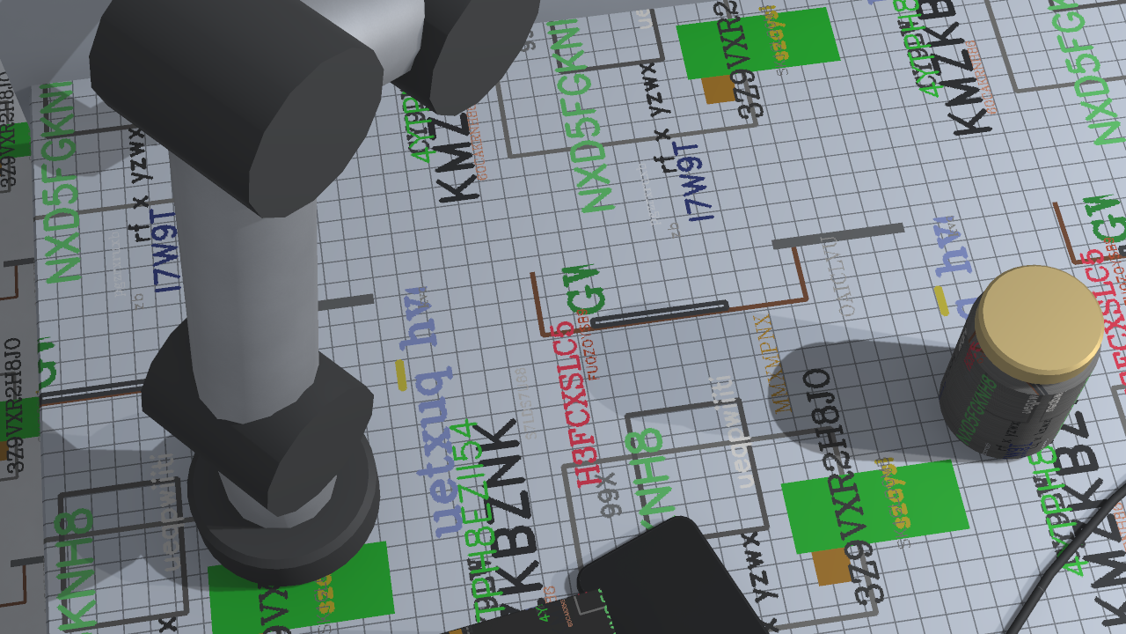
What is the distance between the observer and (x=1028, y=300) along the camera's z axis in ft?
3.396

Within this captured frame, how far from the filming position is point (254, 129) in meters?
0.731

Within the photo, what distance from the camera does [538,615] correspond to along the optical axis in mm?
988

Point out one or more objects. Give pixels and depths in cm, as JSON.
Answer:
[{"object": "jar", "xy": [1021, 361], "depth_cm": 101.8}]

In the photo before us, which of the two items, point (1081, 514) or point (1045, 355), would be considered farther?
point (1081, 514)

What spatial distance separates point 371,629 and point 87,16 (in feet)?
1.378

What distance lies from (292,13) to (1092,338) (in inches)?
19.36

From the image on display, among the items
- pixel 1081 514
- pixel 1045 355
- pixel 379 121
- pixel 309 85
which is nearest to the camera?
pixel 309 85

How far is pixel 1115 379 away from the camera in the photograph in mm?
1137

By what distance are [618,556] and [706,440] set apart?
9.2 cm

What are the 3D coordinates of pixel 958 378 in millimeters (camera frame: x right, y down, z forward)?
(222, 34, 1075)

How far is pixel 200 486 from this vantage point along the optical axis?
1.062 meters

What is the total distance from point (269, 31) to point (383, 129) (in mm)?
476

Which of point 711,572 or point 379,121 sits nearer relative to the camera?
point 711,572

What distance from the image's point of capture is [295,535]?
1049mm

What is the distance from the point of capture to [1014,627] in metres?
1.058

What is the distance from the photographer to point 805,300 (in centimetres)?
116.0

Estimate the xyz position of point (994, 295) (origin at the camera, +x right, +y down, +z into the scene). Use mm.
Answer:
(233, -12, 1037)
